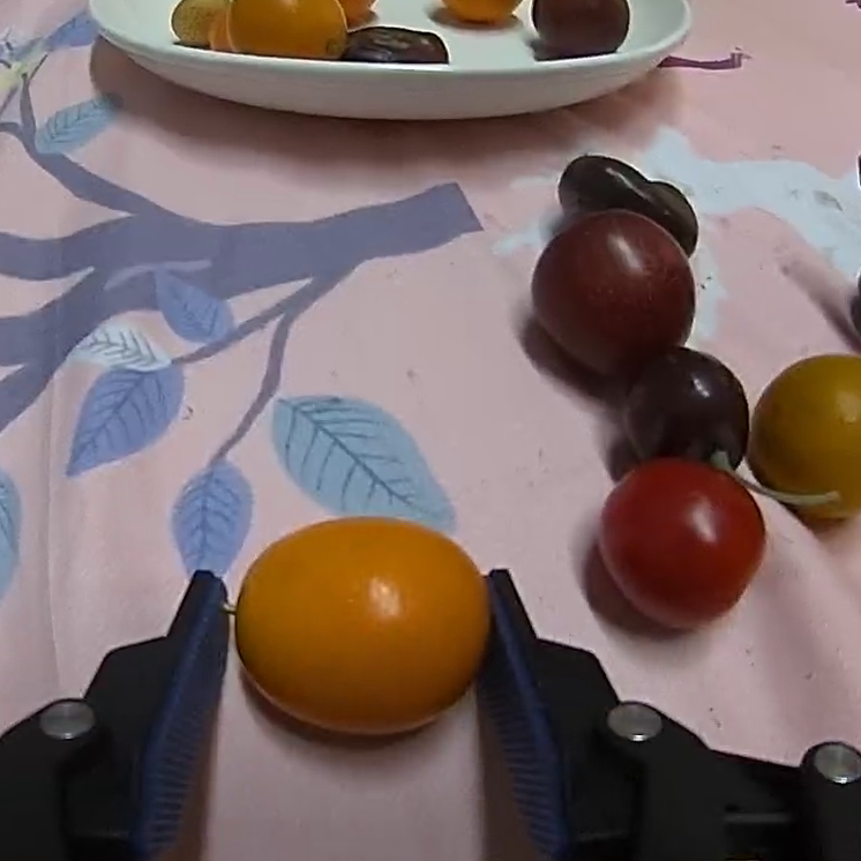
To place the orange kumquat at <360, 642> at the large red plum at <612, 290>, the robot would have to move it horizontally to the right in the image.
To place the orange kumquat at <360, 642> at the yellow plum at <829, 435>, the robot would have to move it horizontally to the right in the image.
In image terms, the vertical direction the yellow plum at <829, 435> must move to reach the orange kumquat at <360, 642> is down.
The vertical direction in the picture that takes the large red plum at <612, 290> to the orange kumquat at <360, 642> is down.
Carrying the red cherry tomato at <683, 541> to the yellow plum at <829, 435> means a horizontal move to the right in the frame.
In image terms, the vertical direction the red cherry tomato at <683, 541> must move to reach the large red plum at <612, 290> is up.
